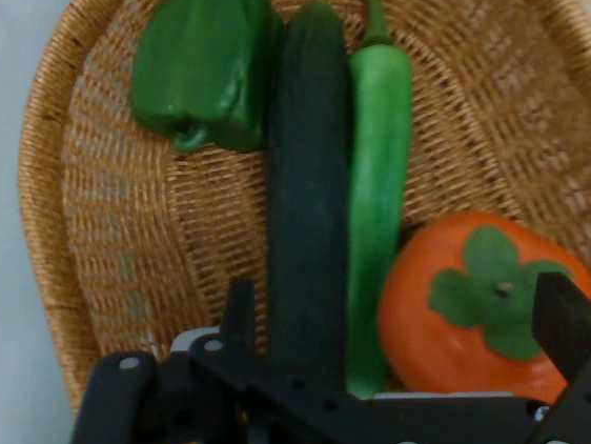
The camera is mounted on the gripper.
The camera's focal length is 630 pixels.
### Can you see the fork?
No

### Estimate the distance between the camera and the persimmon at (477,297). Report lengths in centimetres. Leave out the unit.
23.7

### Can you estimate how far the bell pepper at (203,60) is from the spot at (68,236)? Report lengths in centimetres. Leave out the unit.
10.7

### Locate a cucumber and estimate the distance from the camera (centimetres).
(309,180), 27.7 centimetres

